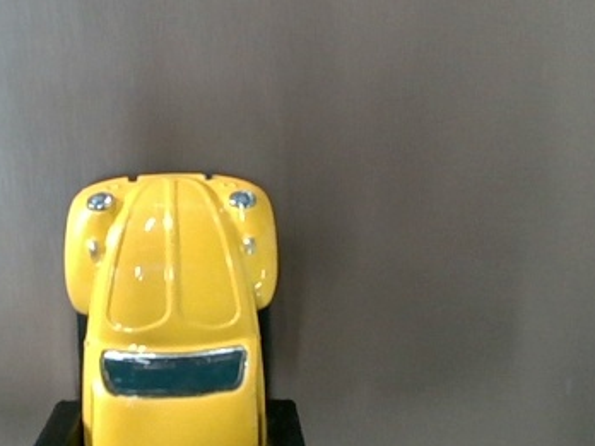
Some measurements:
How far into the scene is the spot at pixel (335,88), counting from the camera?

~16.1 cm

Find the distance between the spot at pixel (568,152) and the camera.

~17.8 cm

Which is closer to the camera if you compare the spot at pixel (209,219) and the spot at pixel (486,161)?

The spot at pixel (209,219)

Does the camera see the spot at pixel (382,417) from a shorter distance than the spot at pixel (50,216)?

No

